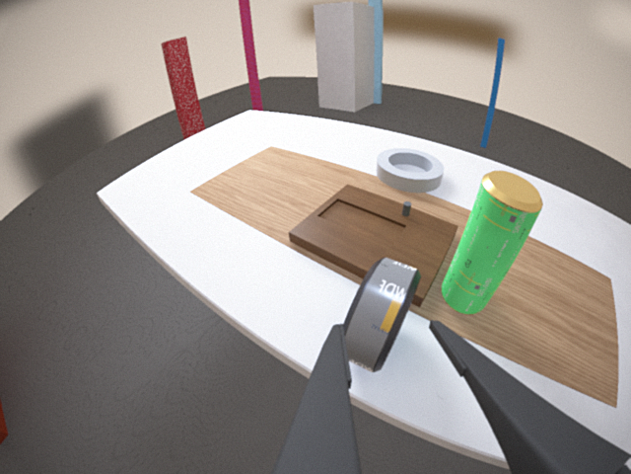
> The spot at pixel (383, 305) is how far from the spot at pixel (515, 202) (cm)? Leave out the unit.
11
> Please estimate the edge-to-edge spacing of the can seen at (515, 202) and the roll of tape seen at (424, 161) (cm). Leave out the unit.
16
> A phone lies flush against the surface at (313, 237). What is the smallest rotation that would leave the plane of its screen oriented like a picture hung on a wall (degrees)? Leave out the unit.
89
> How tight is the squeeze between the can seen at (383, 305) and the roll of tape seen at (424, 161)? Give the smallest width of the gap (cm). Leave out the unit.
20
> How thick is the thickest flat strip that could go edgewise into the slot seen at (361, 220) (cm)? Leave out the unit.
5
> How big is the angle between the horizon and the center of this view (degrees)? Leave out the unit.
42
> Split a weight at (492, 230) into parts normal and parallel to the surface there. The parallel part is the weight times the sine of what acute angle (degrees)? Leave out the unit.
90
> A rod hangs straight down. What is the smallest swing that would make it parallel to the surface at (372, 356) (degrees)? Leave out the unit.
17
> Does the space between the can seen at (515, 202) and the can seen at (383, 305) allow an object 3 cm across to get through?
Yes.
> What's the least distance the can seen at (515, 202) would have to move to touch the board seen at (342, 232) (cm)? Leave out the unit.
1
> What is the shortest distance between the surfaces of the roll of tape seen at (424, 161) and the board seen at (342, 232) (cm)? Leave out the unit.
5
